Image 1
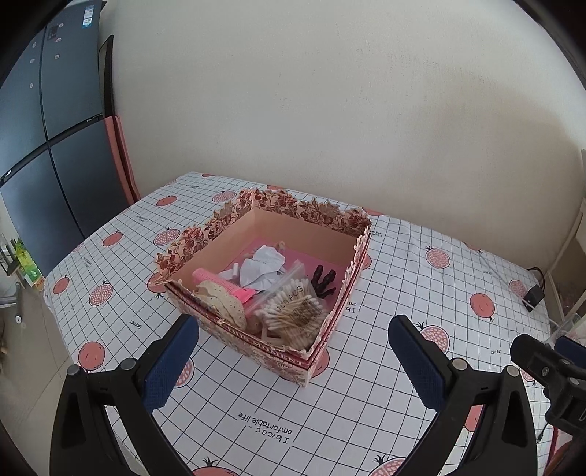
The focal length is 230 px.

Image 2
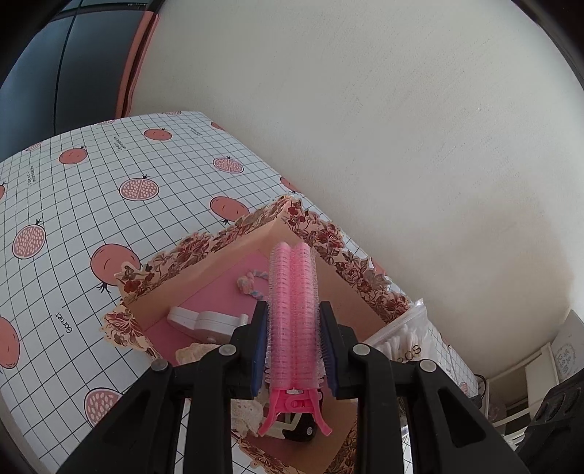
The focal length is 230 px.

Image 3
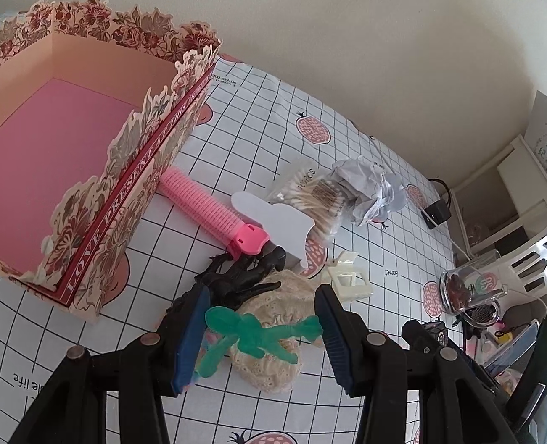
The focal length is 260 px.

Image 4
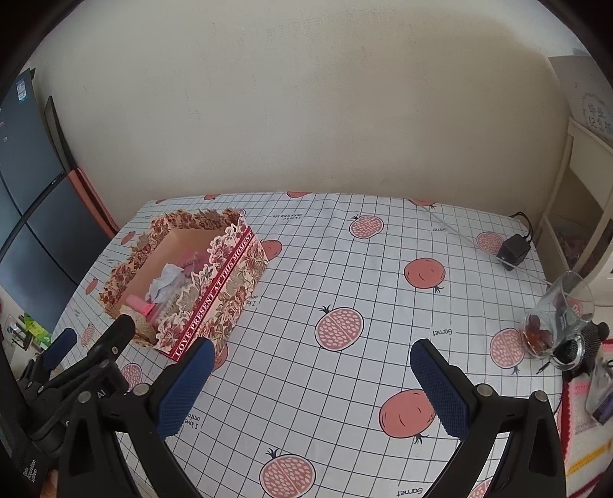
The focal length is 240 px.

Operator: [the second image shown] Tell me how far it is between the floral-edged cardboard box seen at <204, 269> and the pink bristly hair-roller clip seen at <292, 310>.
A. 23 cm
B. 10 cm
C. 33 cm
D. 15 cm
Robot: D
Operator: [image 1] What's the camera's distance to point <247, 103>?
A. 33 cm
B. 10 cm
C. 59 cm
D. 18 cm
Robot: C
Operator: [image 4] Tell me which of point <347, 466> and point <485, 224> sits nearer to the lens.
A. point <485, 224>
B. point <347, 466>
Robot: B
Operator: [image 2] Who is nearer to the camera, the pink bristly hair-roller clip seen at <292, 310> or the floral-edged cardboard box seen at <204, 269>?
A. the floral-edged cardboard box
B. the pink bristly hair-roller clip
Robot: B
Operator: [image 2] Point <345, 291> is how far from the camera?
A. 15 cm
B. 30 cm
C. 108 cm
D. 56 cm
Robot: B
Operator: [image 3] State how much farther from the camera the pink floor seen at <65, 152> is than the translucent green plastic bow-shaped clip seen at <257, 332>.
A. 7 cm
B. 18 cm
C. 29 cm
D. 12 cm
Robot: A
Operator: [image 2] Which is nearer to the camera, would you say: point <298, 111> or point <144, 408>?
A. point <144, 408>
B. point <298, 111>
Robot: A
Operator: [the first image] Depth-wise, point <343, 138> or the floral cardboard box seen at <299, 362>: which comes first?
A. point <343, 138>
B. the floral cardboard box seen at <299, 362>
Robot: B
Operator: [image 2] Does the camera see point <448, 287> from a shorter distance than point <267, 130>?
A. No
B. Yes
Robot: B
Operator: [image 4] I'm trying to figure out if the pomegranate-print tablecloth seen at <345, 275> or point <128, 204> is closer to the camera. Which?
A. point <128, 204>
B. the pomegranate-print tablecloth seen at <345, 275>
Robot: B
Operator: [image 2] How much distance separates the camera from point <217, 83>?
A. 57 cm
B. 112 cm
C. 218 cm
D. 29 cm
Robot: A
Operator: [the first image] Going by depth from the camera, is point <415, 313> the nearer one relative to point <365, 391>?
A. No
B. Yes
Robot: A
